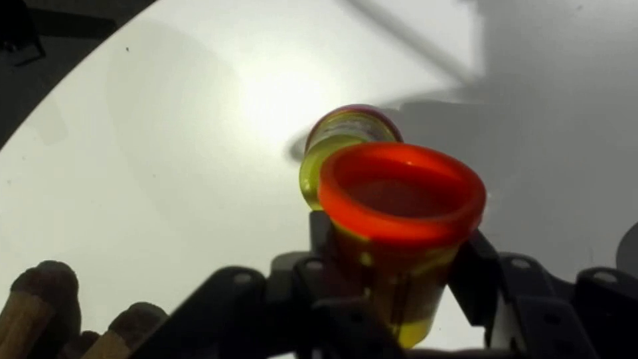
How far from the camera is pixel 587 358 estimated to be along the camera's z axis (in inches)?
3.45

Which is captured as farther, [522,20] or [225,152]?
[225,152]

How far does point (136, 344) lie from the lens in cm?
27.5

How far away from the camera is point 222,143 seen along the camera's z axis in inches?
10.39

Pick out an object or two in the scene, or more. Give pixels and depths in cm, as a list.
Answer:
- yellow container (404, 279): 14.6 cm

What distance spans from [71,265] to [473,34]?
0.872 ft

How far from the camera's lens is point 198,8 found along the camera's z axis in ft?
0.817

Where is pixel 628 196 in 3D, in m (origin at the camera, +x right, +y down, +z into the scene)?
(0.147, 0.008, 0.239)

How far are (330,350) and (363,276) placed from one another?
0.057m

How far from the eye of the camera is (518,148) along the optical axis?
24.1cm

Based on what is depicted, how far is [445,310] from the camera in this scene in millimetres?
267

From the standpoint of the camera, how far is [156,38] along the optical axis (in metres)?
0.256

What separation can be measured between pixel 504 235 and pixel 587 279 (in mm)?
134

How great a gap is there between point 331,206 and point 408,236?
25 millimetres

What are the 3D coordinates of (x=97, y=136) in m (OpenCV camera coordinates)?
(-0.127, -0.025, 0.275)

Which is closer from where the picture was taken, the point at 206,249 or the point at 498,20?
the point at 498,20

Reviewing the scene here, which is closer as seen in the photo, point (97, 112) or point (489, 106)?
point (489, 106)

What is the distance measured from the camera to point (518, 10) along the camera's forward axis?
0.227m
